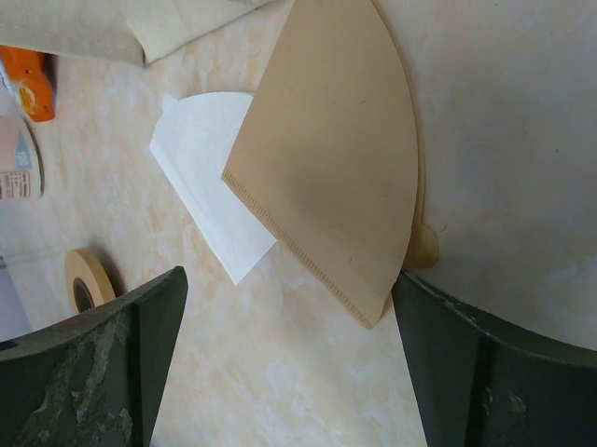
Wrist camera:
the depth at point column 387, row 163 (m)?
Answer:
0.14
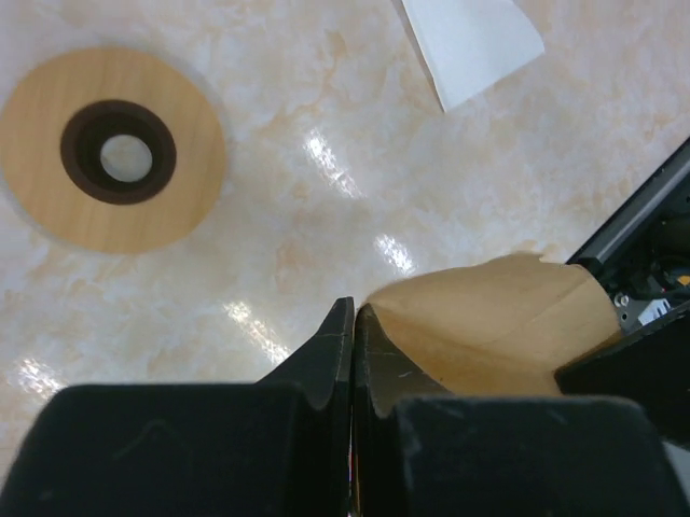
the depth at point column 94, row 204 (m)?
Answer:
0.24
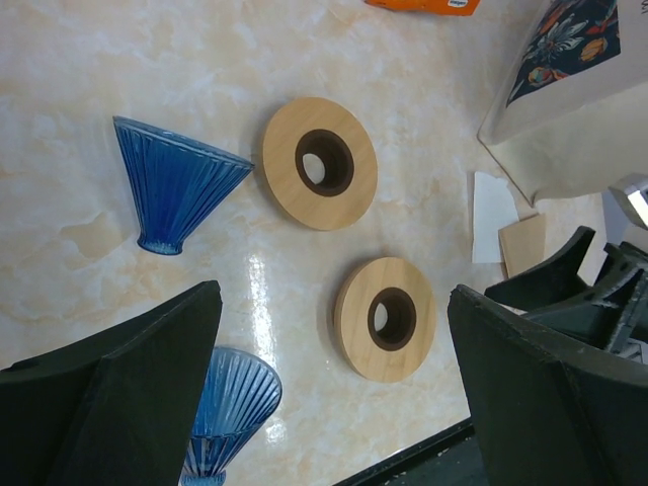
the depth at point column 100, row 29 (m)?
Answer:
0.28
